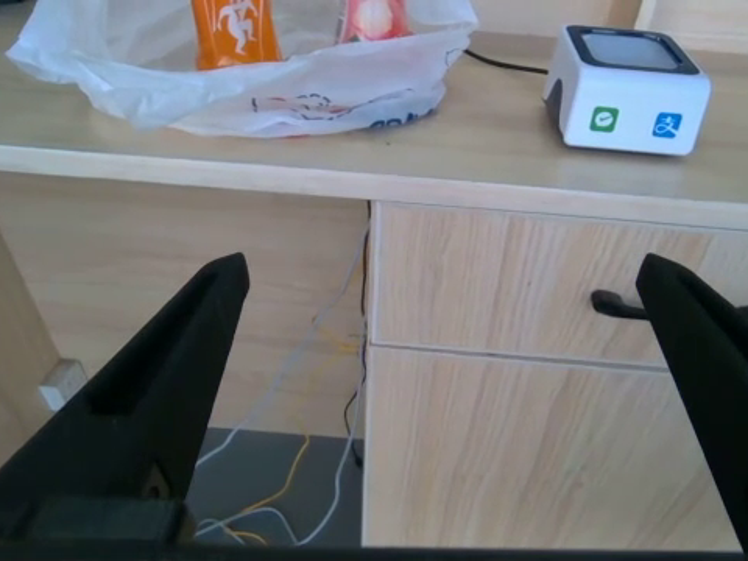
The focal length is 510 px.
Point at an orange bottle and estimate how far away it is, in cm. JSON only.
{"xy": [239, 41], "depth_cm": 37.2}
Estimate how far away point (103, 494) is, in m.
0.069
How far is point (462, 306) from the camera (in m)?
0.386
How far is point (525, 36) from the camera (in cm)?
68.7
